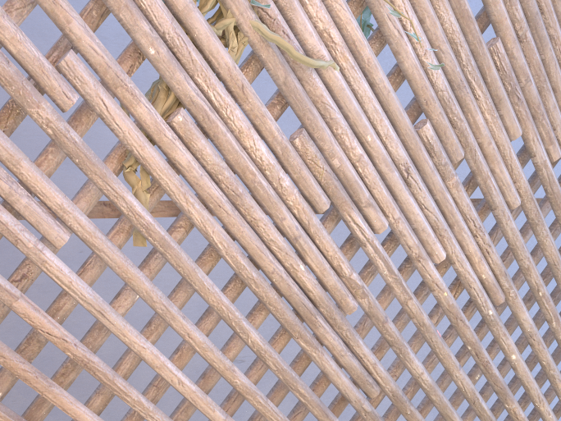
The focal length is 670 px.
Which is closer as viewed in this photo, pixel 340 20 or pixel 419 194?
pixel 340 20

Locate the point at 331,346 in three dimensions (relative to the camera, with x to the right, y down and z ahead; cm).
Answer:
(11, 27, 141)

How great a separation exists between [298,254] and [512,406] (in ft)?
2.64

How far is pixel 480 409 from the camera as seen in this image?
66.5 inches

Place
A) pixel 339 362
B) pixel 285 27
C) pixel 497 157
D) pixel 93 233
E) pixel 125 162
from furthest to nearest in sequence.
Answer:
pixel 497 157, pixel 339 362, pixel 285 27, pixel 125 162, pixel 93 233

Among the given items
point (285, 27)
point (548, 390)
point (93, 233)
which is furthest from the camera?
point (548, 390)

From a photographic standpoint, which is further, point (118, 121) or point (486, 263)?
point (486, 263)

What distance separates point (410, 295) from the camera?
1.52m

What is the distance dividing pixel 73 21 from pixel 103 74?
75 millimetres

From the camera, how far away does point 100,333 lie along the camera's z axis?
118 centimetres

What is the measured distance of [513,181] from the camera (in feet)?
5.57

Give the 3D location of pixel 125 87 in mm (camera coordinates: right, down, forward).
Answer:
(-237, -173, 1156)

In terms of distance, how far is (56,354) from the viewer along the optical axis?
2.49 meters

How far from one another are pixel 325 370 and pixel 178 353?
12.7 inches

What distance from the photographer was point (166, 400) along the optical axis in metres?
2.69

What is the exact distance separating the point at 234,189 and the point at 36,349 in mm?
440

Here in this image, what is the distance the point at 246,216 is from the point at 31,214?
15.1 inches

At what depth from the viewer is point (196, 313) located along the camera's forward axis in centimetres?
275

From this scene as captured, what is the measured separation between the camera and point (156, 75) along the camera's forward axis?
268 cm

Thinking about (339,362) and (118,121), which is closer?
(118,121)

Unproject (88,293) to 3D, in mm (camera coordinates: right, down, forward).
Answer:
(-311, 125, 1114)

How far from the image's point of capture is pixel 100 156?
2582mm

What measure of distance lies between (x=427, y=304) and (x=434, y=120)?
1.90m
